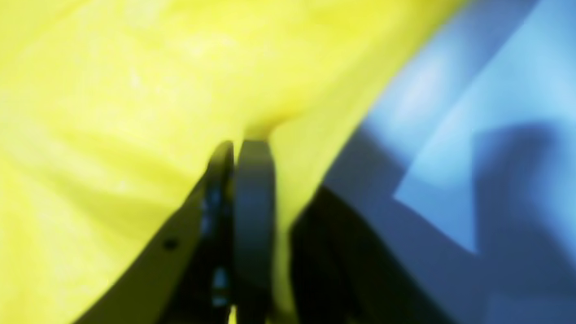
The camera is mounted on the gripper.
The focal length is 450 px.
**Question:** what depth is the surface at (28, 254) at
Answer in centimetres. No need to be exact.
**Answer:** Close to 15 centimetres.

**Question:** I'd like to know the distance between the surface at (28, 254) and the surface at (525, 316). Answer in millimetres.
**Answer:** ~154 millimetres

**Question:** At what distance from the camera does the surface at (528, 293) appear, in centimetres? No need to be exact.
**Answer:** Roughly 11 centimetres from the viewpoint.

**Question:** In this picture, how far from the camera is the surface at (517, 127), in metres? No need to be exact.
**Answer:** The depth is 0.10 metres.

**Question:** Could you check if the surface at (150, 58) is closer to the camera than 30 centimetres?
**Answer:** yes

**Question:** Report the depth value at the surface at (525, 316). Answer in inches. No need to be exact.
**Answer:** Looks like 4 inches.

